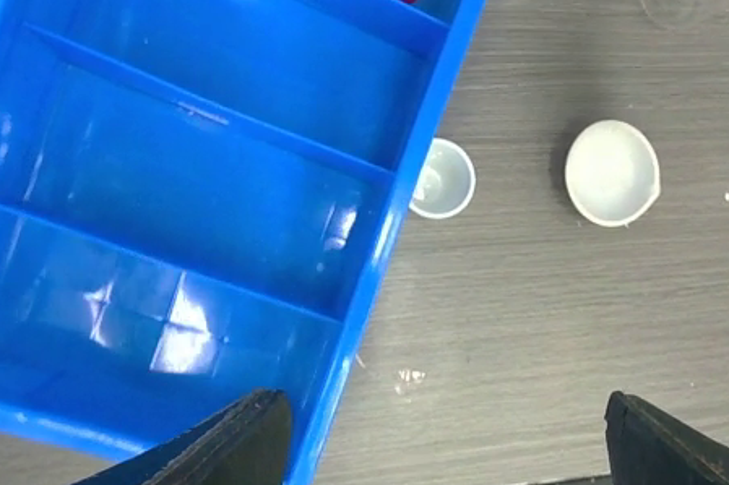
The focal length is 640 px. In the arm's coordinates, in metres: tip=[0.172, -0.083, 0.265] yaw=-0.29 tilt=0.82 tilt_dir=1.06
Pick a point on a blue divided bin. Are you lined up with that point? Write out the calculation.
Blue divided bin: pixel (190, 117)
Spot straight below the gripper: (357, 320)
Offset right in the image ≈ -0.092 m
Offset up in the image ≈ 0.117 m
Image right, in the arm's axes = (cos(yaw), sin(yaw)) = (cos(-0.29), sin(-0.29)) = (0.958, -0.286)
Image up, in the arm's axes = (-sin(yaw), cos(yaw)) = (0.286, 0.958)
Move = offset right × image right + offset up × image up = -0.092 × (0.958, -0.286) + 0.117 × (0.286, 0.958) = (-0.055, 0.138) m
Goal = tip + move = (0.172, -0.083) + (-0.055, 0.138) = (0.117, 0.055) m
Length of the move = √((-0.055)² + 0.138²) = 0.149 m
Lined up (within 0.02 m)? 0.149 ≥ 0.02, so no
